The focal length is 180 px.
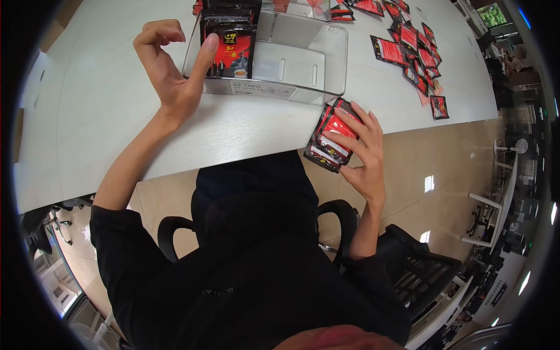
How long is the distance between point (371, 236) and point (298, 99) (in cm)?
31.1

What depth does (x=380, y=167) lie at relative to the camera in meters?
0.27

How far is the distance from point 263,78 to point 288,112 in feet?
0.22

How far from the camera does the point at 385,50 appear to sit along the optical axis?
0.966 ft

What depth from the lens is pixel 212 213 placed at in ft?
1.50

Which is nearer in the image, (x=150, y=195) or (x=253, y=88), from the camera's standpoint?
(x=253, y=88)

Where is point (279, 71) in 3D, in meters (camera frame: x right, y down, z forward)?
(-0.015, -0.144, 0.258)

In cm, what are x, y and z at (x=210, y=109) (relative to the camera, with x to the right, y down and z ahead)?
(-11.6, -7.8, 24.0)

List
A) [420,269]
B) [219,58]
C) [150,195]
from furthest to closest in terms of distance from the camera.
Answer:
[150,195], [420,269], [219,58]

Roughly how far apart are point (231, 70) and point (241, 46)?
3.7 cm

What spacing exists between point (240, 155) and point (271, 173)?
20.7 centimetres

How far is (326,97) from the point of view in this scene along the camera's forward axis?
11.03 inches

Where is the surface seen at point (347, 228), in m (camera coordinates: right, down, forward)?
(0.179, 0.200, 0.497)

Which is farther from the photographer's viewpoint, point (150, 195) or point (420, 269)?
point (150, 195)

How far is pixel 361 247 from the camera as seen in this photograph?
1.152 feet

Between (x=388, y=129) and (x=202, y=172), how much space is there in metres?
0.49

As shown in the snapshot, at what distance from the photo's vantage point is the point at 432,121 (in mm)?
348

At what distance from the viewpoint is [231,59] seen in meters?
0.21

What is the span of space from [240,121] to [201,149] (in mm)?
71

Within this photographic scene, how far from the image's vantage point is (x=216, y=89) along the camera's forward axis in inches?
9.11

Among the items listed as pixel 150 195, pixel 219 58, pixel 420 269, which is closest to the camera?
pixel 219 58

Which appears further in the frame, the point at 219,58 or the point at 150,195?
the point at 150,195

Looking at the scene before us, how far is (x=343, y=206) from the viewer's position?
1.727ft
